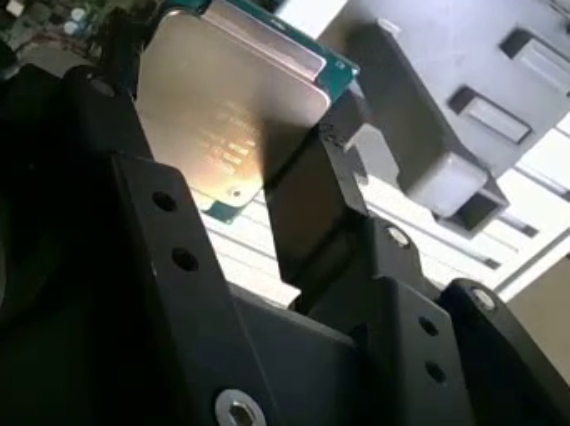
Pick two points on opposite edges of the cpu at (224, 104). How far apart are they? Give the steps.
True size ~ 4.0 cm
Edge pixels: (140, 54), (294, 147)
Apparent size = sqrt((294 - 140)**2 + (147 - 54)**2) = 180 px
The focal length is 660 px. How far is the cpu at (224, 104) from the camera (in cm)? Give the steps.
Depth = focal length * true size / apparent size = 660 * 4.0 / 180 = 14.7 cm
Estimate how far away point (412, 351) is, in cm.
8.5
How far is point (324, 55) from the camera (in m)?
0.14
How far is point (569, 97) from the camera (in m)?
0.42
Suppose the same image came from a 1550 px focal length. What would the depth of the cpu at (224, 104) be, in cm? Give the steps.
Depth = focal length * true size / apparent size = 1550 * 4.0 / 180 = 34.4 cm
